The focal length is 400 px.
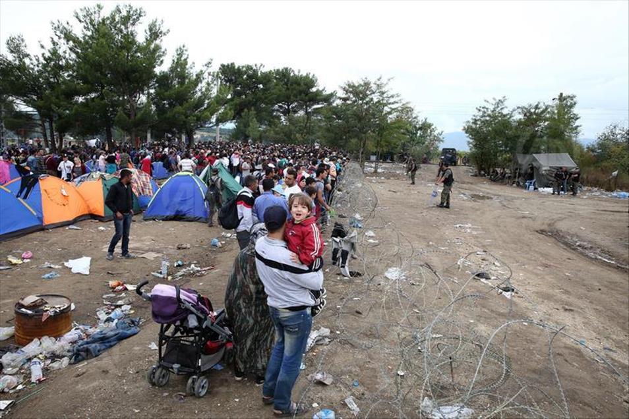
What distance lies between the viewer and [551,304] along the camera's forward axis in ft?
20.4

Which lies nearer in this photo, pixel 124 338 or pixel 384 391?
pixel 384 391

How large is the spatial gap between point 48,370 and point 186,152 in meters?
14.2

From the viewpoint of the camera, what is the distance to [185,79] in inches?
1000

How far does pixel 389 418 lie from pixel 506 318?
2.95m

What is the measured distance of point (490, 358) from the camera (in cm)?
376

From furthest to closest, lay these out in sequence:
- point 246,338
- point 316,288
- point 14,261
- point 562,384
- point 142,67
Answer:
point 142,67
point 14,261
point 562,384
point 246,338
point 316,288

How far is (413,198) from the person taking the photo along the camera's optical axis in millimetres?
16266

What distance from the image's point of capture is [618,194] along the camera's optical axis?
2095 centimetres

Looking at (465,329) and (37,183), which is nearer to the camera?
(465,329)

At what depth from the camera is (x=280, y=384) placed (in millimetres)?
2816

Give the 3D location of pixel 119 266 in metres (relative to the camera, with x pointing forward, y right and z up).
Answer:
(6.78, -3.30, -0.96)

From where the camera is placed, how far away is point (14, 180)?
8.45 metres

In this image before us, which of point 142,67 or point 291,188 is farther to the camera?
point 142,67

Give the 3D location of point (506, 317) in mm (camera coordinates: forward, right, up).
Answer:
(5348, 2557, -1434)

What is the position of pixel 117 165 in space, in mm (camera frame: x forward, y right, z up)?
(14812, -7277, 1640)

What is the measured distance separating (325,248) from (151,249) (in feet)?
11.2

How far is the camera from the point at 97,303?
538 cm

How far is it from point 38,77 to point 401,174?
23083mm

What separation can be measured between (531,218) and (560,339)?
30.9 feet

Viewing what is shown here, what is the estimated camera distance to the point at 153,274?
656 cm

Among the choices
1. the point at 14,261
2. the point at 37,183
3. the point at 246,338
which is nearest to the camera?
the point at 246,338

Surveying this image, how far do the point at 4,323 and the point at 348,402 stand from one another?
13.6ft
